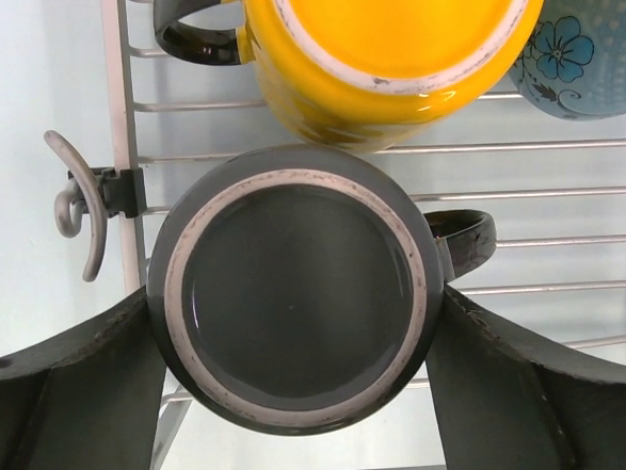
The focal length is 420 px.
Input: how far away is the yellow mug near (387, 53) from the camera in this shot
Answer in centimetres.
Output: 10.8 cm.
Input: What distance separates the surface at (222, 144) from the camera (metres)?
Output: 0.233 m.
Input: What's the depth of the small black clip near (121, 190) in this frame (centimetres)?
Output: 16.1 cm.
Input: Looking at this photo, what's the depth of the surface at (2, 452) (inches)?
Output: 2.5 in.
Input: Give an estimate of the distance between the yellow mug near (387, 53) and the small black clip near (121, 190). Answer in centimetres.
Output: 11.2 cm.
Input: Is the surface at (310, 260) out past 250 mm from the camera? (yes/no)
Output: No.
